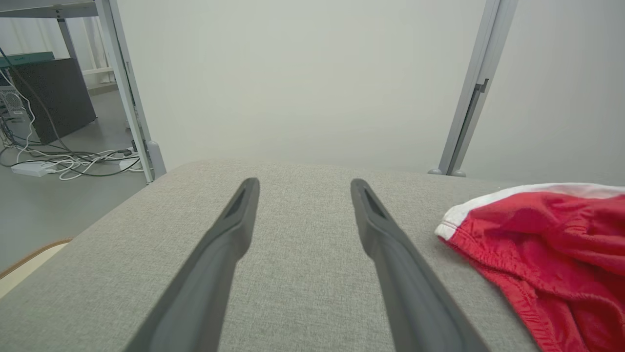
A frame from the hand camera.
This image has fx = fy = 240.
Tell me the distance from the camera to the point at column 521, row 260. Reply in plain English. -> In camera coordinates, the point at column 521, row 260 has a depth of 8.7 in.
Find the depth of the point at column 86, row 303. Reply in plain English. -> The z-distance from the camera to the point at column 86, row 303 is 8.0 in.
From the point at column 322, row 334, how far is the point at column 293, row 102? Reply in plain English. -> From the point at column 322, row 334 to the point at column 293, row 102 it is 24.0 in.
How far away from the viewer does the point at column 230, row 219 sit? Reply in plain English. -> The range from the camera to the point at column 230, row 219 is 3.2 in.
How far is the point at column 530, row 12 from where the picture was taken? Reply in plain English. -> The camera is separated from the point at column 530, row 12 by 20.3 in.
